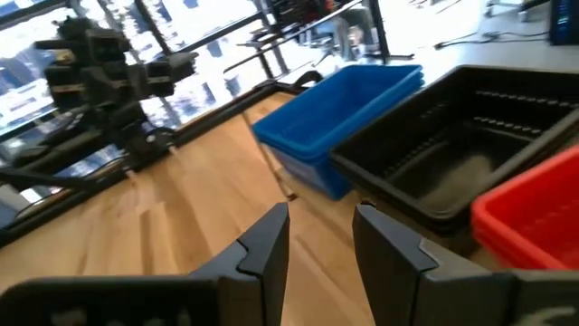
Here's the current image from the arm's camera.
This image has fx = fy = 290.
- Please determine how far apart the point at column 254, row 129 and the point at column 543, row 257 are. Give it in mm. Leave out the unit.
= 262
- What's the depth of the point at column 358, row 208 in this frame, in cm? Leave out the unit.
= 9.8
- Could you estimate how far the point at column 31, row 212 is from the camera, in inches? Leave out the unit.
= 26.6
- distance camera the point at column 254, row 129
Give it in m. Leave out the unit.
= 0.319
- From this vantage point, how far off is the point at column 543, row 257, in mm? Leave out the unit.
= 106
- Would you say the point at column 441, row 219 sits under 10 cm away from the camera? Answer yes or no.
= No
